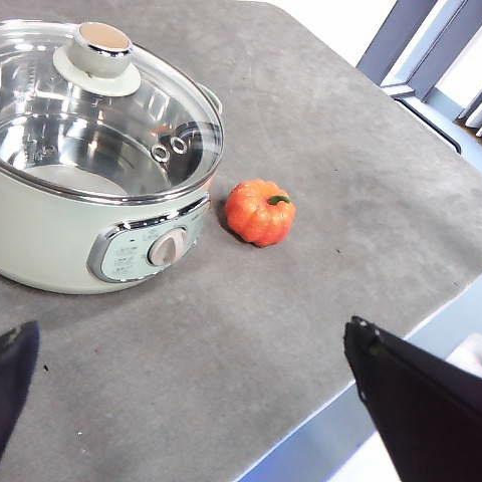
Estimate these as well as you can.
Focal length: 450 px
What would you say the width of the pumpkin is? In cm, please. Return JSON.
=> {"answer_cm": 8.2}
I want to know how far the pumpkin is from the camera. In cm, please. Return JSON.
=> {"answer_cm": 51.5}
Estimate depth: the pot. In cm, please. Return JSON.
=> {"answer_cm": 32.4}
